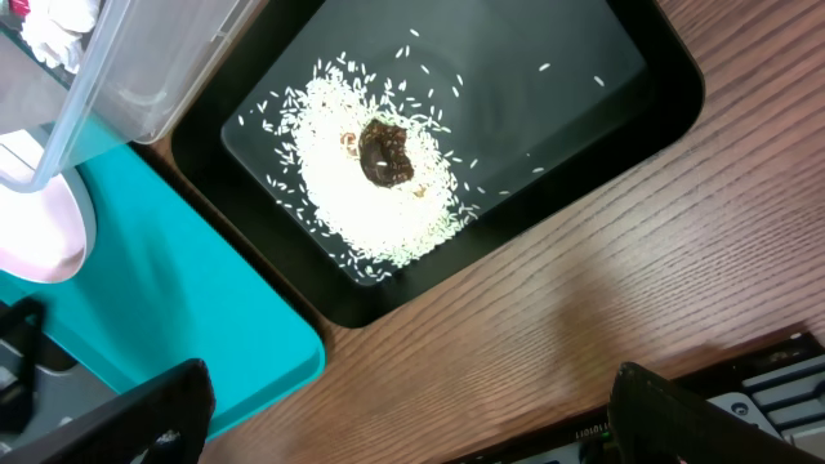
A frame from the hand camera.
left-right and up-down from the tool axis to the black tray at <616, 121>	118 mm to the right; 29 mm up
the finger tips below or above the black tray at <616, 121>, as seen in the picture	below
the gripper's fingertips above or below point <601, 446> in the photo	above
